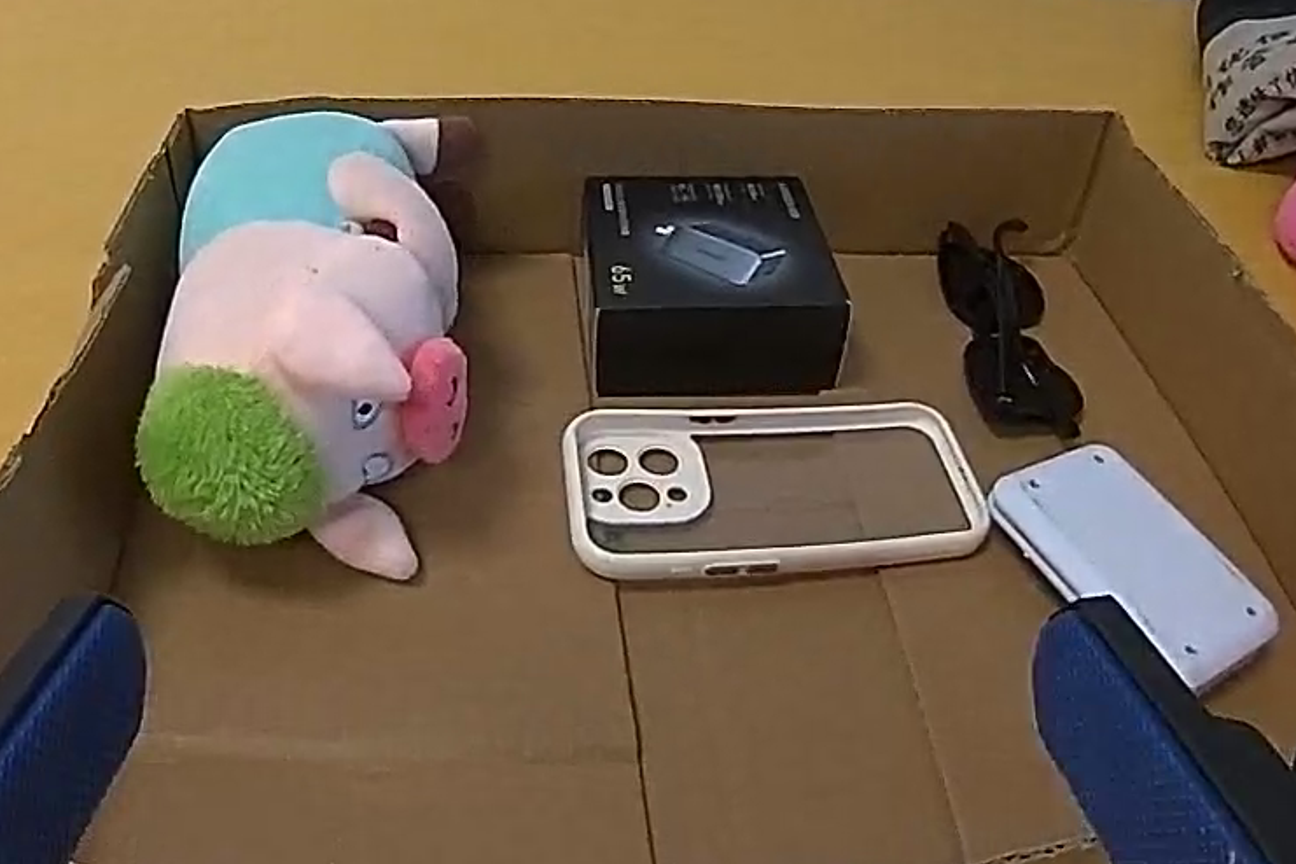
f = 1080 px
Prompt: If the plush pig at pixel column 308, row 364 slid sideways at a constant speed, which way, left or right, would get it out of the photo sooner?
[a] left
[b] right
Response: [a]

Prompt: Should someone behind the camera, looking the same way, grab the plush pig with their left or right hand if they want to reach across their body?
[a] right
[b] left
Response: [a]

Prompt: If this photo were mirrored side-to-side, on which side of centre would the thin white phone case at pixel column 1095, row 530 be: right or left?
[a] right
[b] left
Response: [b]

